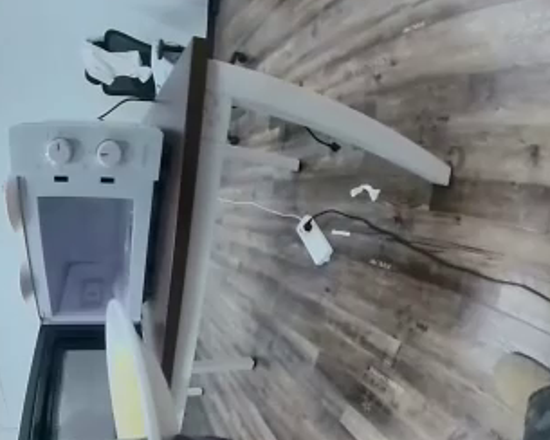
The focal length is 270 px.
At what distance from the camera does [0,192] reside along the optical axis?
5.193 feet

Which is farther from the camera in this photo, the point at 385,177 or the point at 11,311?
the point at 11,311

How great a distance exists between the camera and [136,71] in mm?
1739

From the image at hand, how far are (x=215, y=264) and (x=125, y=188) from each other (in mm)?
1712

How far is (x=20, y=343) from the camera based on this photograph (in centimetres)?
163.5

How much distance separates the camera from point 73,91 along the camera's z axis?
1910mm

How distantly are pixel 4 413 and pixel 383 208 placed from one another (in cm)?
385.4

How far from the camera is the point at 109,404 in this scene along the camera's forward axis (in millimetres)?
330

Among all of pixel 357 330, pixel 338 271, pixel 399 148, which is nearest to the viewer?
pixel 399 148

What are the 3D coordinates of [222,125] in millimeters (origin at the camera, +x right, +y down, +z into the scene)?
(-71, -144, 418)

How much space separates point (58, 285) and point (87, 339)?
159 millimetres

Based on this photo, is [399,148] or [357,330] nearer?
[399,148]

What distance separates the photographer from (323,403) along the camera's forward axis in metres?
0.997

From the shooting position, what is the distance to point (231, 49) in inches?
78.00

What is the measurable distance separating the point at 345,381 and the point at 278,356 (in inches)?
17.27

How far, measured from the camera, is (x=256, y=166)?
67.68 inches

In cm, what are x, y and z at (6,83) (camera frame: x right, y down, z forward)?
(-205.7, -138.4, 157.0)

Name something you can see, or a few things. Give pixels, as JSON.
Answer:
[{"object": "plate", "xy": [137, 375]}]
